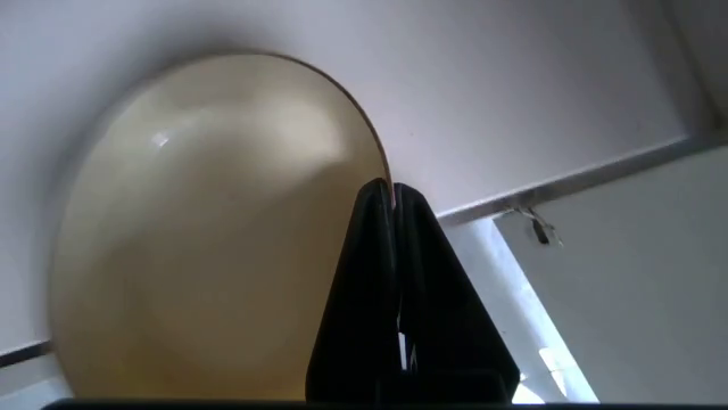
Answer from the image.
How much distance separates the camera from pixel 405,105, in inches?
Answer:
About 6.1 in.
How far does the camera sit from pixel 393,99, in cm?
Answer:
About 15.6 cm.
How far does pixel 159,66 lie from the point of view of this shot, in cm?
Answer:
About 16.9 cm.
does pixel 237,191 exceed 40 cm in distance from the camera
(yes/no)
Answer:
No.
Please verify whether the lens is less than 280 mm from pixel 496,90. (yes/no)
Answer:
Yes.
